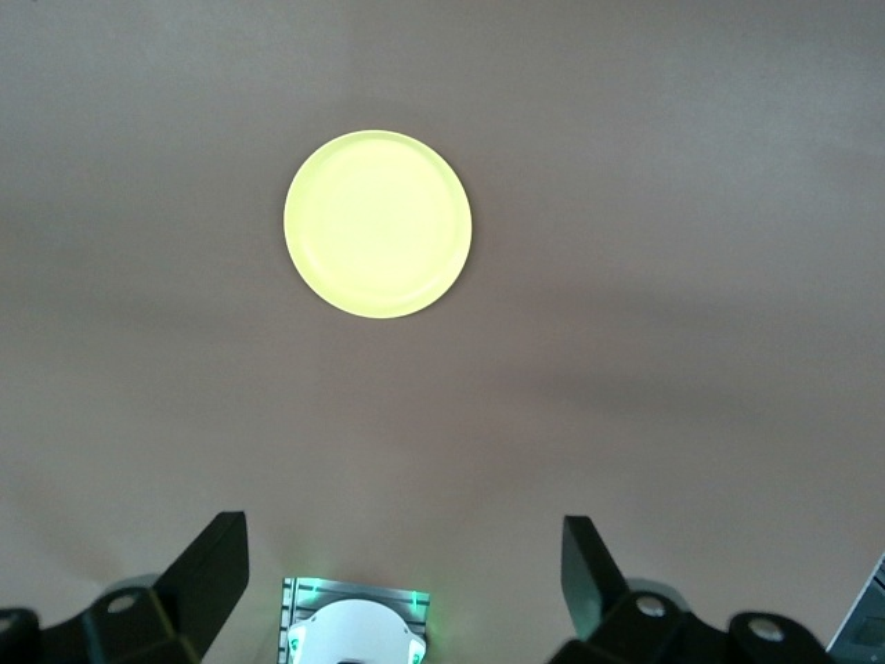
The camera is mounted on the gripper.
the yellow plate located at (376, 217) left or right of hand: Left.
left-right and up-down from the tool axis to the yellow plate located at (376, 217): 0.06 m left and 0.13 m up.
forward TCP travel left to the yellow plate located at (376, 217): 0.40 m.
